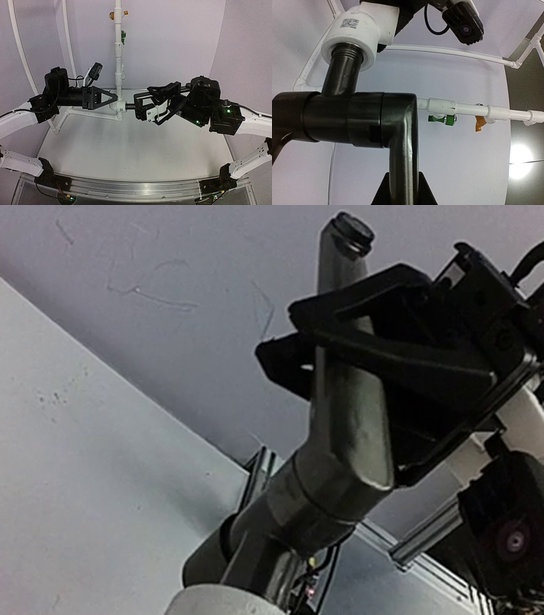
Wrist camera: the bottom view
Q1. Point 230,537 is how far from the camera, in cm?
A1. The depth is 16.3 centimetres.

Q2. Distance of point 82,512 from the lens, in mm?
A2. I'd say 548 millimetres.

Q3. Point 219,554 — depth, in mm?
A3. That's 164 millimetres.

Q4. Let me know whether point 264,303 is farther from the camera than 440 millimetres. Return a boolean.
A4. True

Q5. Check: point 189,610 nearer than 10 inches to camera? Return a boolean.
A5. True

